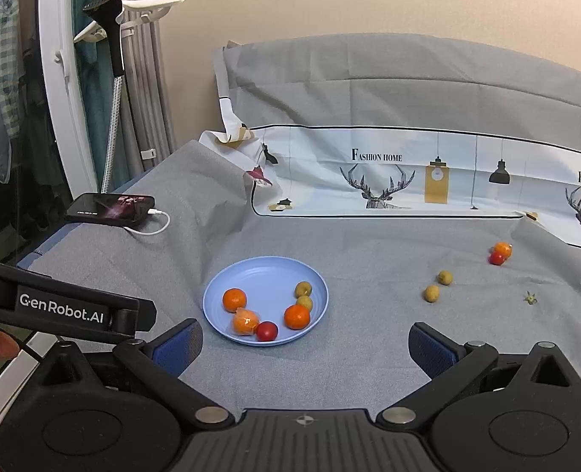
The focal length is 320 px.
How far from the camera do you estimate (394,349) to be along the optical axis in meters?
0.417

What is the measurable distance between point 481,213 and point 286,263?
47.9 cm

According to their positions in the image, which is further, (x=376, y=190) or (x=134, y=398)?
(x=376, y=190)

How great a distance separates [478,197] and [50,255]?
90.0 cm

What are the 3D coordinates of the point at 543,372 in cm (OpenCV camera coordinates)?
(7.4, 4.0, 6.5)

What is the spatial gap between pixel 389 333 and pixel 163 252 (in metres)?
0.369

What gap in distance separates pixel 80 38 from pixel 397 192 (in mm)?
1062

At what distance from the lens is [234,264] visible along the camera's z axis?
0.557 m

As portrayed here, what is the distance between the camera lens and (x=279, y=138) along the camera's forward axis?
79.7 centimetres

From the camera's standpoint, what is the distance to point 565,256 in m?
0.479

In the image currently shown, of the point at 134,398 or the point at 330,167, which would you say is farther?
the point at 330,167

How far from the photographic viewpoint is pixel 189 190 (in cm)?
58.0

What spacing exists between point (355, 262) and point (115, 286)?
0.417 m

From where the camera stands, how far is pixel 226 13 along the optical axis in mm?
858

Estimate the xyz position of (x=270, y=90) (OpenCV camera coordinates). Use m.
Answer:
(-0.055, -0.382, 0.774)

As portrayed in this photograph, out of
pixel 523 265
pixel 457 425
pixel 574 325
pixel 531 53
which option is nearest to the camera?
pixel 457 425

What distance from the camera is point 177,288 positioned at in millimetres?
470

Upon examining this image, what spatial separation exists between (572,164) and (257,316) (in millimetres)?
823

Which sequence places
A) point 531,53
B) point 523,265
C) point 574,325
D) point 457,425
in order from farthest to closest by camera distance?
point 531,53 > point 523,265 > point 574,325 > point 457,425

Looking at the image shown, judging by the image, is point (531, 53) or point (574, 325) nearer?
point (574, 325)

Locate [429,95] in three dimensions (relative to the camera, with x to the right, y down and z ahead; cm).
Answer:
(32.5, -33.9, 65.7)

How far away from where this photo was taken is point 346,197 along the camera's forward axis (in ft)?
2.627

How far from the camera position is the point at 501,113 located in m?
0.600
